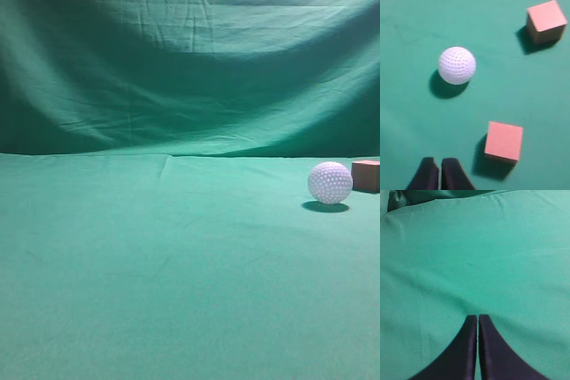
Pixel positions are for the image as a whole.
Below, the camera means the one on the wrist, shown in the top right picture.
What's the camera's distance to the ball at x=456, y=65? Estimated at 30.9 cm.
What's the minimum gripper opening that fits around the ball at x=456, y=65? It measures about 3.9 cm.
